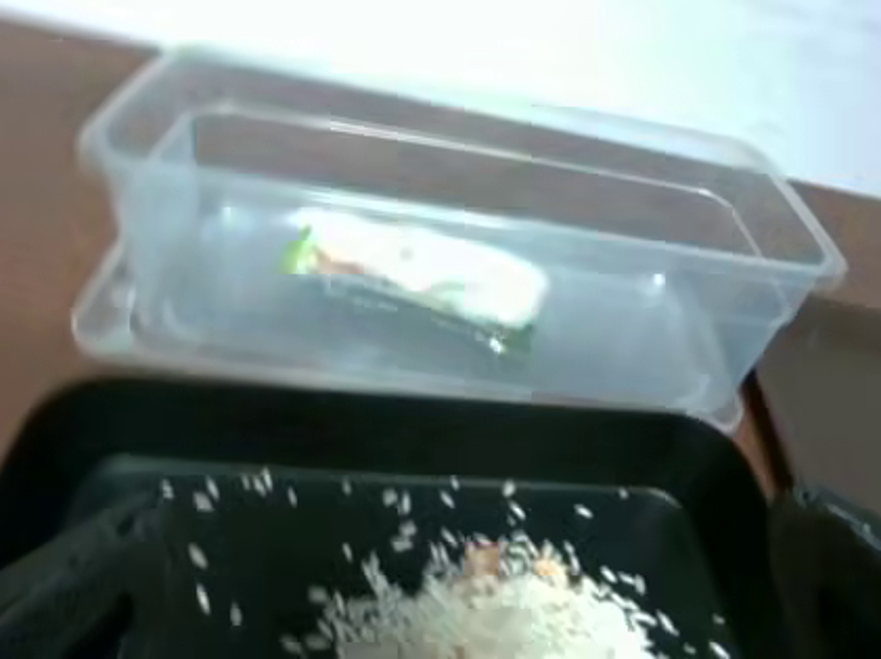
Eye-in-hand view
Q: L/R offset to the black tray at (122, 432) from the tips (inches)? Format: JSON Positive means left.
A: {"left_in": 5.2}
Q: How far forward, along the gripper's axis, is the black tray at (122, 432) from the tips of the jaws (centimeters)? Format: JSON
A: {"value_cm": 13.4}
